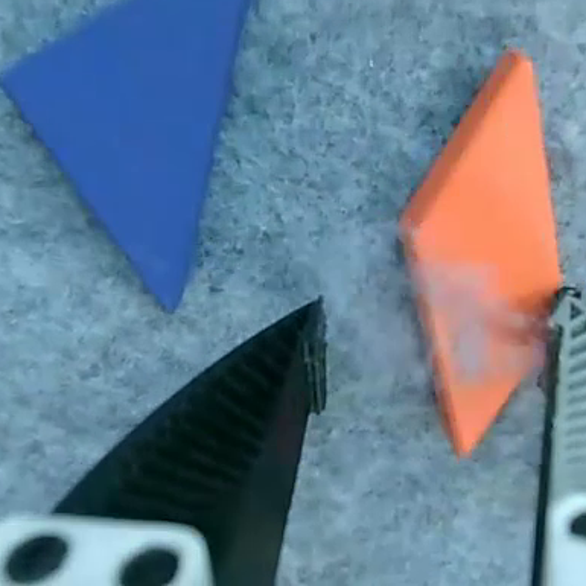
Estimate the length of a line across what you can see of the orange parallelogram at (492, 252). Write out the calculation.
Physical size ≈ 2.5 cm
Edge pixels: (408, 263), (556, 245)
Size in the image = √((556 - 408)² + (263 - 245)²) = 149 px
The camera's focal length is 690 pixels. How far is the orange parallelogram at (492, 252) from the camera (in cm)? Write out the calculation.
Distance = focal length × physical size / size in the image = 690 × 2.5 / 149 = 11.6 cm
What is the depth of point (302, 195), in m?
0.117
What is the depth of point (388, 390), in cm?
13.0
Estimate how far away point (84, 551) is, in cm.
7.1
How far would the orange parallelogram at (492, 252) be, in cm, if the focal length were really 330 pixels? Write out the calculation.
Distance = focal length × physical size / size in the image = 330 × 2.5 / 149 = 5.5 cm
